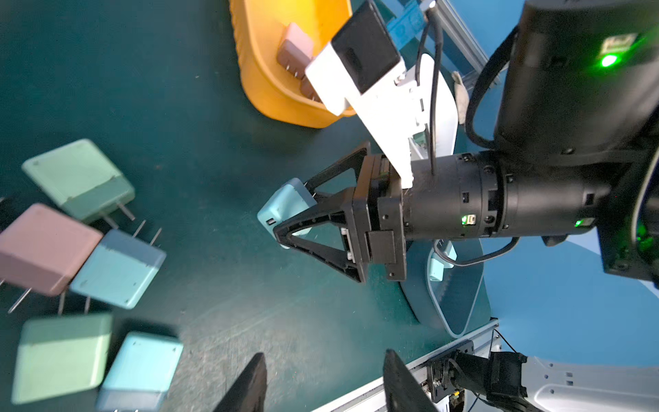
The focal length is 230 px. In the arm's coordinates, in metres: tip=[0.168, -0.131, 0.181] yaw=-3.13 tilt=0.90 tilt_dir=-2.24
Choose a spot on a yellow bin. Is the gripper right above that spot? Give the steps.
Yellow bin: at (262, 19)
Spot straight below the gripper: (218, 299)
Gap right in the picture ≈ 0.025 m
Gap up in the picture ≈ 0.319 m
Picture right, in the arm's axes = (cos(yaw), sin(yaw)) = (cos(-3.13), sin(-3.13)) = (-1.000, -0.012)
Picture up, in the arm's axes = (-sin(yaw), cos(yaw)) = (0.012, -1.000)
Move = gap right × picture right + gap up × picture up = 0.025 × (-1.000, -0.012) + 0.319 × (0.012, -1.000) = (-0.021, -0.319) m
Target = tip + move = (0.168, -0.131) + (-0.021, -0.319) = (0.147, -0.450) m
Distance to move = √((-0.021)² + (-0.319)²) = 0.320 m
Lined up (within 0.02 m)? 0.320 ≥ 0.02, so no
